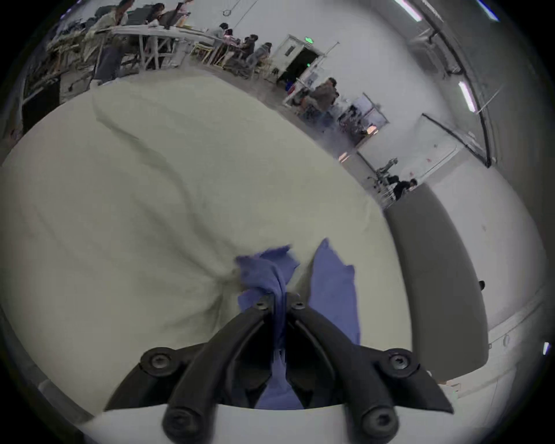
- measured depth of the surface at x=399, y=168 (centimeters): 625.6
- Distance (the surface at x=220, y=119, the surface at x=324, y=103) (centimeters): 368.0
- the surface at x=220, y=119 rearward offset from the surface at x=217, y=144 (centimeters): 8.2
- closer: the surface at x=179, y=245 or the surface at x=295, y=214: surface at x=179, y=245
